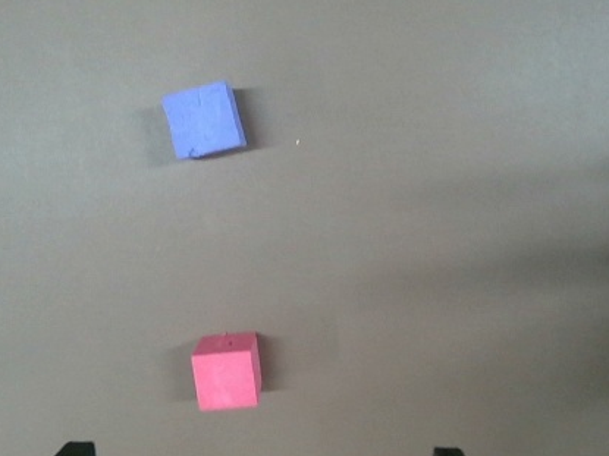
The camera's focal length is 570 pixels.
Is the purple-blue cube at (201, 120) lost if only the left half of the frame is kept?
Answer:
no
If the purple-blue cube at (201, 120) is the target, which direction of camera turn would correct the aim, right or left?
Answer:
left
